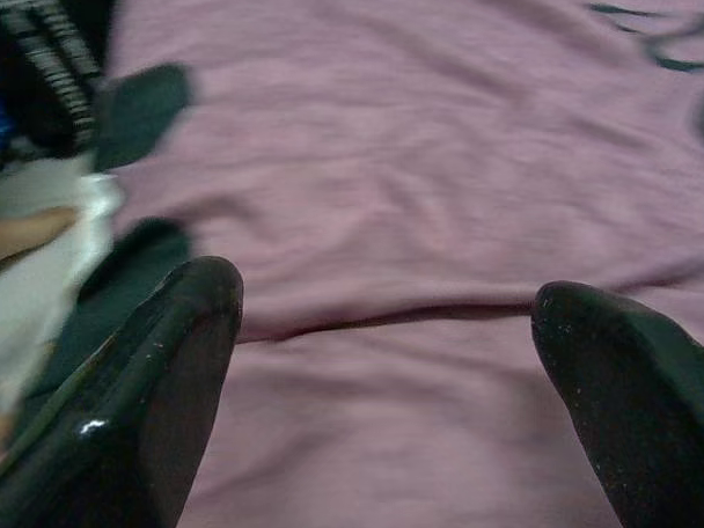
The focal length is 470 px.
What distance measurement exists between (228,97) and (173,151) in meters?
0.043

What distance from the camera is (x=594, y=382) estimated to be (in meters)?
0.078

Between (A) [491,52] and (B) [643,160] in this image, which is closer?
(B) [643,160]

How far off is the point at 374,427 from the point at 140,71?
298 millimetres

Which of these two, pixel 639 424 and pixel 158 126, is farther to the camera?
pixel 158 126

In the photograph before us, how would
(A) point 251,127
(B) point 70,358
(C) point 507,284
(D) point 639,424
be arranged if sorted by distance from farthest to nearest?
(A) point 251,127 > (B) point 70,358 > (C) point 507,284 > (D) point 639,424

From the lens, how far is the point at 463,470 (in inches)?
4.30

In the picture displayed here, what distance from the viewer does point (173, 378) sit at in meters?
0.065

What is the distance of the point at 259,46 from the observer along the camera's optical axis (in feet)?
0.948

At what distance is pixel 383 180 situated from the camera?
0.180 metres

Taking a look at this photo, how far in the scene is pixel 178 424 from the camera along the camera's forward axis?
69 millimetres

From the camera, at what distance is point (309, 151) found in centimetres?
20.1

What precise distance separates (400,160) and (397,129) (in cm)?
2.5

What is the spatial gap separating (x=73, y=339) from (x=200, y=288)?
11.8cm

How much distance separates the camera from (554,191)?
0.169 m

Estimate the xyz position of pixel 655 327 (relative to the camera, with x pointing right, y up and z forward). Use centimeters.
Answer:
(4.5, -0.9, 6.9)

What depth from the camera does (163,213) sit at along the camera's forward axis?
0.198m

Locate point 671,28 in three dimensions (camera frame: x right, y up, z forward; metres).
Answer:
(0.153, 0.113, 0.220)

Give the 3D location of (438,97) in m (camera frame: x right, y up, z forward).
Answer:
(0.041, 0.080, 0.223)

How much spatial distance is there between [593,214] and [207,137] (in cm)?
17.5

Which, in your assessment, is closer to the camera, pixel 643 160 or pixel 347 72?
pixel 643 160

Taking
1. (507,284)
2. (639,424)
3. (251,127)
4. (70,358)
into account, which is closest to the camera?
(639,424)
